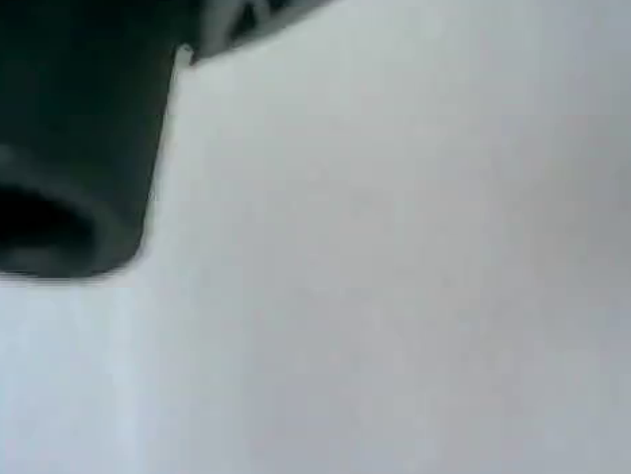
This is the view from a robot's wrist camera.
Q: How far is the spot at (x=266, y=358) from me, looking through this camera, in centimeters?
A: 22.1 cm
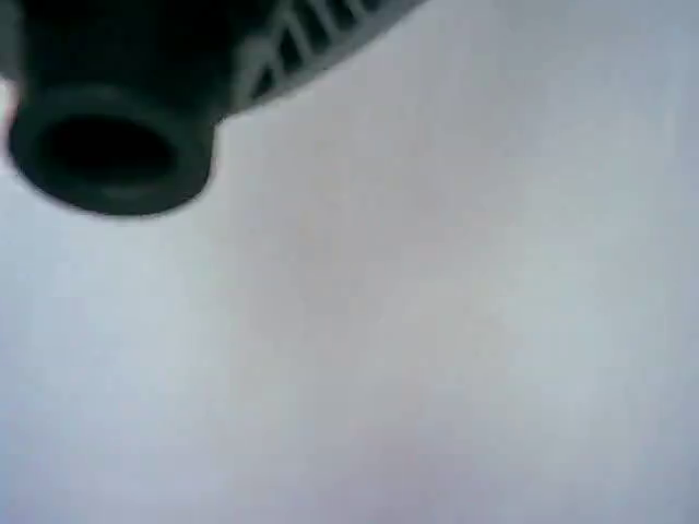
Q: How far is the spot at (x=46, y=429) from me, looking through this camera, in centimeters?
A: 22.9 cm
